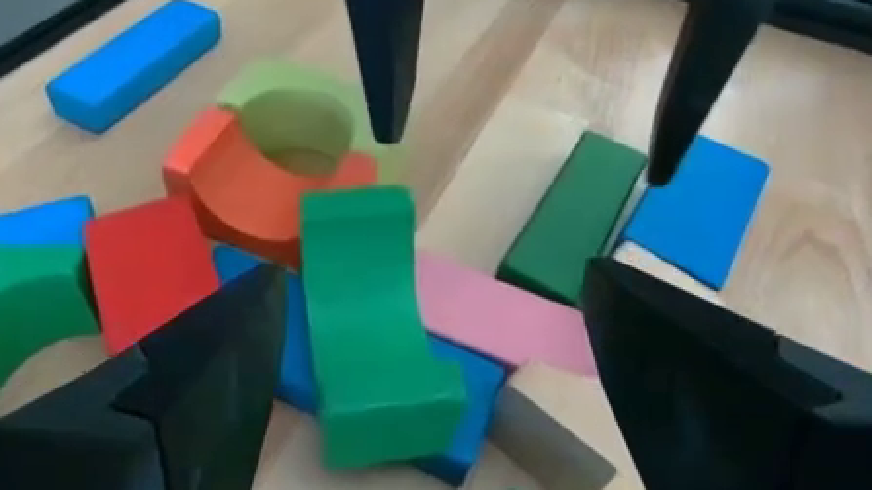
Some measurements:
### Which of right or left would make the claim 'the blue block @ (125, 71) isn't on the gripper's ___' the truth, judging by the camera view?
Right.

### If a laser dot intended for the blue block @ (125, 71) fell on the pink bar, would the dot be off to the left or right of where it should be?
Right.

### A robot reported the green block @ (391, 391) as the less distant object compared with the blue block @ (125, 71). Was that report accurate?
Yes.

